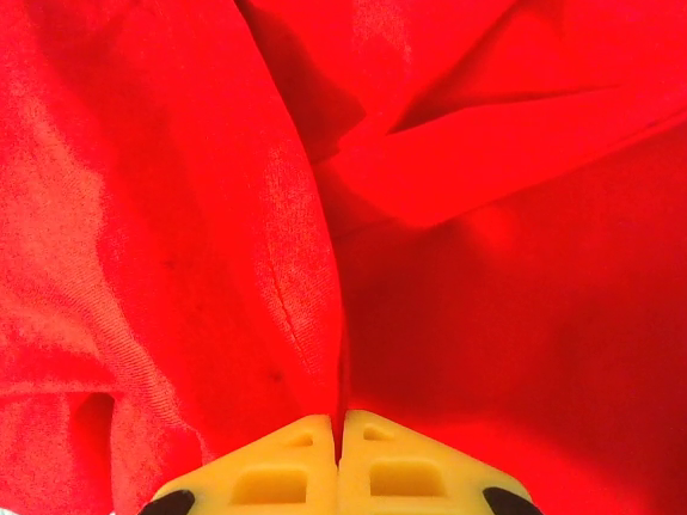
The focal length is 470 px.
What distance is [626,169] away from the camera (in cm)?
10.1

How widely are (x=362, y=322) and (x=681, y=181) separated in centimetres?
7.6

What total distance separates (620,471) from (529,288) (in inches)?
1.89

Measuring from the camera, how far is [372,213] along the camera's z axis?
11.0 cm

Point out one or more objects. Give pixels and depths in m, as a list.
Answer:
- t-shirt (484, 273): 0.113 m

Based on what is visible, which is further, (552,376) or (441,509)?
(552,376)

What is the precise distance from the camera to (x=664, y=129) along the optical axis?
0.097 metres

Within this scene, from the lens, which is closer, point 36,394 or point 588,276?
point 588,276

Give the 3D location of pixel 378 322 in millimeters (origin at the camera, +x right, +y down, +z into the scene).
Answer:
(9, 16, 119)

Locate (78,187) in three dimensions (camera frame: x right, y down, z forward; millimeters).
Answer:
(-67, -18, 116)

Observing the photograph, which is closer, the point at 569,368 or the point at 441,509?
the point at 441,509

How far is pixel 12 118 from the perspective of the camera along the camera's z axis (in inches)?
4.92

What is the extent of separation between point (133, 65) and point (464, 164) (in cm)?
9.0

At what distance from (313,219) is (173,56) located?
0.060 meters

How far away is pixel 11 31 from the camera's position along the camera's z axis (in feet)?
0.405

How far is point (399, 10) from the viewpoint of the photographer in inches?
4.13

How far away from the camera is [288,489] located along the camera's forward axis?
7.2 cm

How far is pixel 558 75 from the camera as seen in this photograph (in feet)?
0.342
